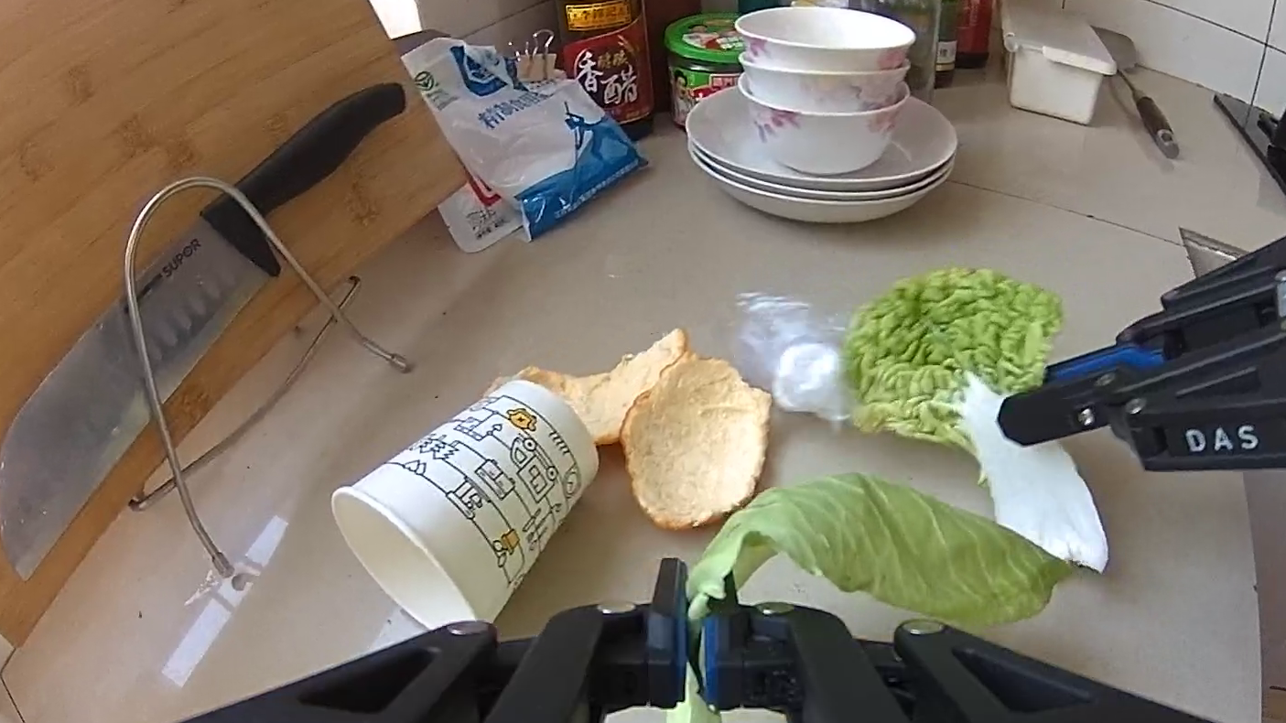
To move the view from the knife at x=157, y=312 over to the tipped paper cup at x=473, y=500, should the frame pan left or right? Right.
In a copy of this image mirrored left-to-right, is the tipped paper cup at x=473, y=500 to the left or right of the knife at x=157, y=312? Left.
To hold on to the part of the bamboo cutting board at x=157, y=102 with a single half-width crop, which side should I cut away, right or left? Right.
If each object's y is its pixel distance from the top edge of the image, which is farther from zero, the knife at x=157, y=312 or the tipped paper cup at x=473, y=500? The tipped paper cup.
